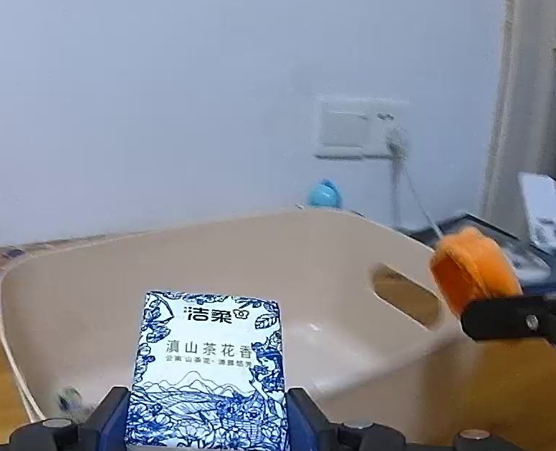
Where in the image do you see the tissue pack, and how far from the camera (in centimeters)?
(209,378), 14.5 centimeters

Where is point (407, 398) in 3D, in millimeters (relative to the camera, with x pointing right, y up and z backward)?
(74, -95, -282)

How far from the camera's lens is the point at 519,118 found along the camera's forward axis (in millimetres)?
934

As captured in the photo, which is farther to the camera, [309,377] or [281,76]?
[281,76]

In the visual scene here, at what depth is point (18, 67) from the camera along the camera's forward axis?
1.811 feet

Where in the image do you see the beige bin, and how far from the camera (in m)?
(342, 263), 0.467 m

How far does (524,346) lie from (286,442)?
1.490 ft

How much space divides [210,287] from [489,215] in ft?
2.393

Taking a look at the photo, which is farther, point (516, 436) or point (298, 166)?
point (298, 166)

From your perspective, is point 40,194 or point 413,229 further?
point 413,229

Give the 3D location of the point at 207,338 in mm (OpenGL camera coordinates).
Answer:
(-21, -34, -158)

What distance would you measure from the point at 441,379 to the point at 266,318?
178 millimetres

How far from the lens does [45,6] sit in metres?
0.541

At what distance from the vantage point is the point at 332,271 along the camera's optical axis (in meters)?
0.472

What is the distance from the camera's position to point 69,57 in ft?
1.893

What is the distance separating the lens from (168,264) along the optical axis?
40.0 cm

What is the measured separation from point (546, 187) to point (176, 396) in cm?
74.9

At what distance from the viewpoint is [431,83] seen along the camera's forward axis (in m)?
0.835

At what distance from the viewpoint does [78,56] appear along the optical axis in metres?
0.581
